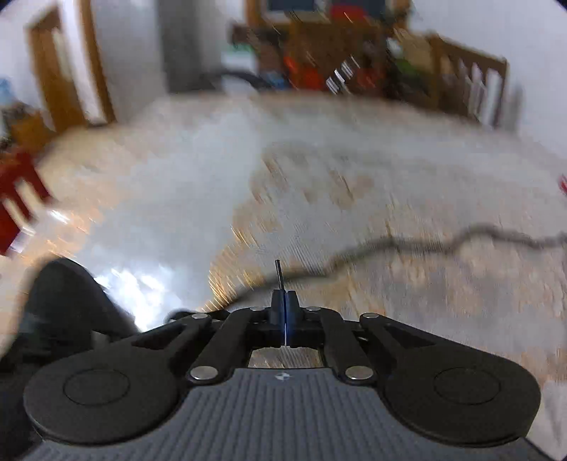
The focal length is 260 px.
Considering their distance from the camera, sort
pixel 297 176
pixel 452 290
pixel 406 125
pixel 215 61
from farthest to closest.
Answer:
pixel 215 61, pixel 406 125, pixel 297 176, pixel 452 290

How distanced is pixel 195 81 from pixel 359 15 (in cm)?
134.8

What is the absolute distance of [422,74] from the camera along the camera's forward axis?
1.203 m

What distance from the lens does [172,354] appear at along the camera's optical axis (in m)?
0.062

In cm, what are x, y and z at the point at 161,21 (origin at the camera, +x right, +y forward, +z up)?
(-81.8, 119.6, 139.1)

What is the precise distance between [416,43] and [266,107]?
1.437 metres

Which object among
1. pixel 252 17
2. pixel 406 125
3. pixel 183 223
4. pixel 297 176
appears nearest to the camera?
pixel 183 223

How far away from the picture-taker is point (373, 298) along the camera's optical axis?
206 millimetres

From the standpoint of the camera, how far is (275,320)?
10.3 cm

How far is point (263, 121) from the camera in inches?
17.88

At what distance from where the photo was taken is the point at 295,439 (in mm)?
35

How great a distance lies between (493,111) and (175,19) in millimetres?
2015

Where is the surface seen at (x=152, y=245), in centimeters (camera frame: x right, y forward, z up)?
(-13.8, 25.2, -1.3)

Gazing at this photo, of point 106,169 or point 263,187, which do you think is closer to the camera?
point 263,187

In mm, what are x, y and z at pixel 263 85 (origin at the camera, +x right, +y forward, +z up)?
(-118, 1282, 790)

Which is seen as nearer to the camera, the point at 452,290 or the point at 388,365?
the point at 388,365

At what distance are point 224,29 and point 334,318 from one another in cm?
231.9

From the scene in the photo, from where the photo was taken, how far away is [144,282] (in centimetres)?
22.0

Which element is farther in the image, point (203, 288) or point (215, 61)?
point (215, 61)

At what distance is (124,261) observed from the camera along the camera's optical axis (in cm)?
23.8

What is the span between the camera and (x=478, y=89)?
2.538 feet

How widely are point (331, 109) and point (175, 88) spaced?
1.597m

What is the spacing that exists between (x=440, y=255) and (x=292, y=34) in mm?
993
